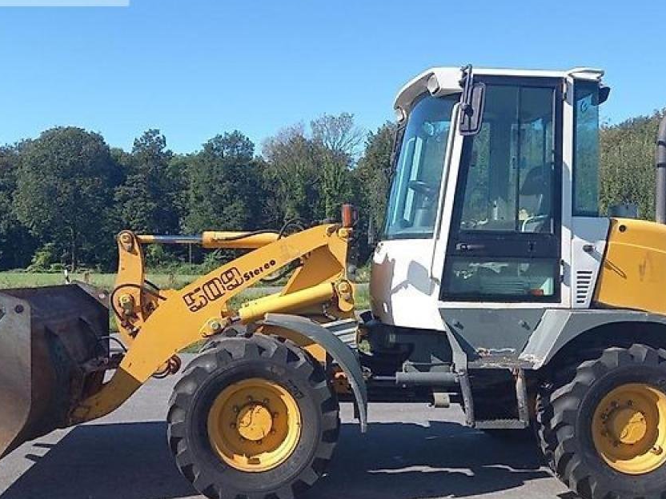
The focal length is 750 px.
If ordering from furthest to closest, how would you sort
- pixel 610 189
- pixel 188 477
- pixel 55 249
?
pixel 55 249 → pixel 610 189 → pixel 188 477

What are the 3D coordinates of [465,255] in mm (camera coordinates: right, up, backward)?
(949, -45, -5458)

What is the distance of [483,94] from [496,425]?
2.28 meters

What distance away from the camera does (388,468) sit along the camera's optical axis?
595cm

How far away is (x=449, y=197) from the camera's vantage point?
5437mm

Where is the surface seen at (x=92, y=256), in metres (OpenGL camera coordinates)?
(-16.11, -0.46, -49.75)

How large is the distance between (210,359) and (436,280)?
5.62 feet

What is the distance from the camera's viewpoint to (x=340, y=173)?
1742 inches

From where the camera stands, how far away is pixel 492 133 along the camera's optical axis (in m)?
5.52

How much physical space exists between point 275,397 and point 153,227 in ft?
153

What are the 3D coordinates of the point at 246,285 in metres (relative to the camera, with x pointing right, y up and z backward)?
(-0.65, -0.27, -5.57)

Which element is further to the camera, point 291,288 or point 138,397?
point 138,397

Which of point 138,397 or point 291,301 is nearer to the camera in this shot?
point 291,301

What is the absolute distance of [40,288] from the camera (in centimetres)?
570

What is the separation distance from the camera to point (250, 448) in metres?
5.13

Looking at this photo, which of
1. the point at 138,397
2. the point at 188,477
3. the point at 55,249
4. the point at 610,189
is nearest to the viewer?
the point at 188,477

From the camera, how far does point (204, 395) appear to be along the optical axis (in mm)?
4949

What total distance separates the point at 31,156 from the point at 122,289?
176ft

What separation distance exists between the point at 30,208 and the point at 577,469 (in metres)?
53.3

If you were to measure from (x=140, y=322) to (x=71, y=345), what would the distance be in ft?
1.94

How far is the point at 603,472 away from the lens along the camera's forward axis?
5.10 meters

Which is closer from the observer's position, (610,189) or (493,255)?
(493,255)

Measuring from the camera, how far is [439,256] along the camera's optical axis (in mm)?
5462
